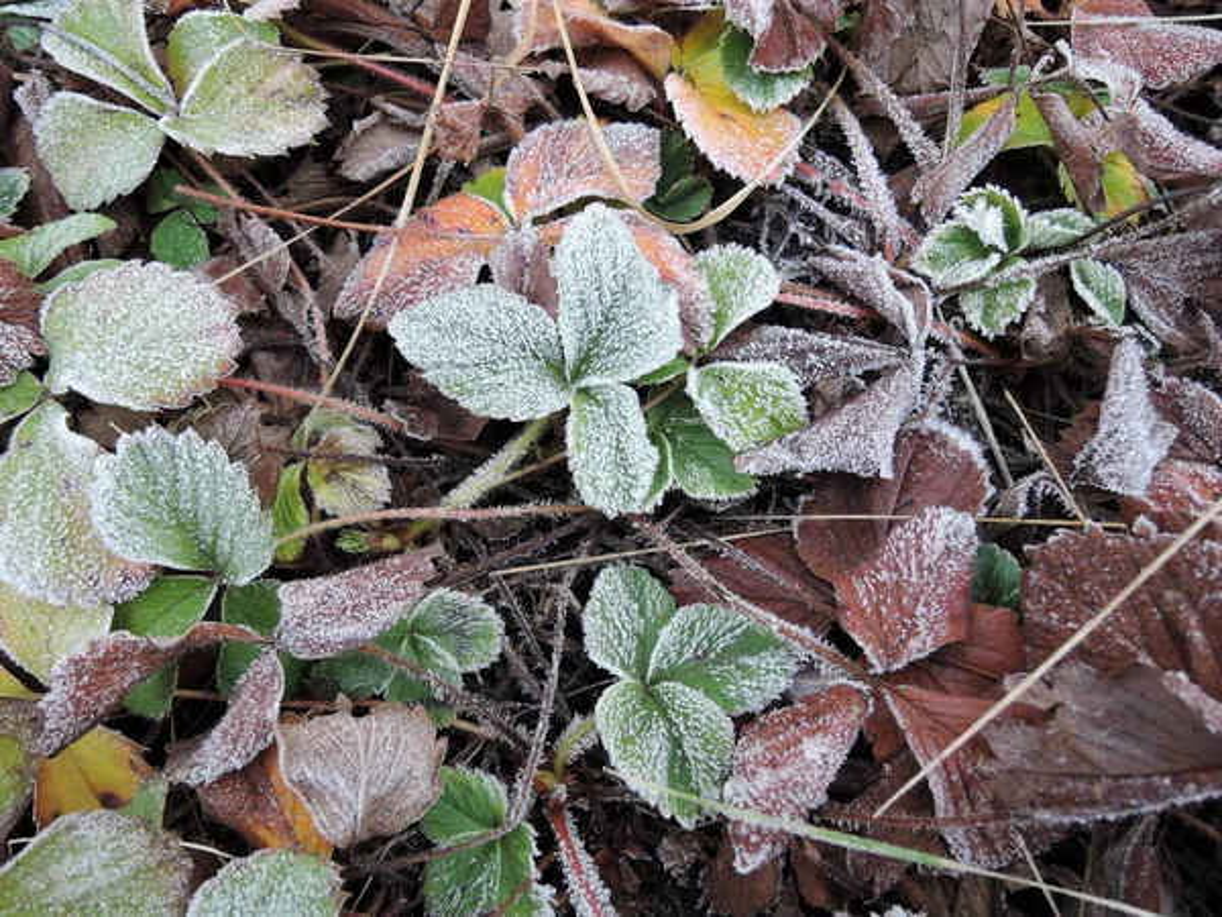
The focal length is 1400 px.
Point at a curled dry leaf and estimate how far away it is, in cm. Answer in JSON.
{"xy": [791, 765], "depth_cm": 34.1}
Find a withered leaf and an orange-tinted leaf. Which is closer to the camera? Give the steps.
Withered leaf: pixel (365, 771), depth ≈ 34.4 cm
Orange-tinted leaf: pixel (424, 257), depth ≈ 39.1 cm
Compare the depths: 34.4 < 39.1
Closer: withered leaf
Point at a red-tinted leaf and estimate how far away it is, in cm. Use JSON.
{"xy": [899, 496], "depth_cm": 37.1}
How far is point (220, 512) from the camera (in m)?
0.357
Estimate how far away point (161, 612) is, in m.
0.362
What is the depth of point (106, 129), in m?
0.404
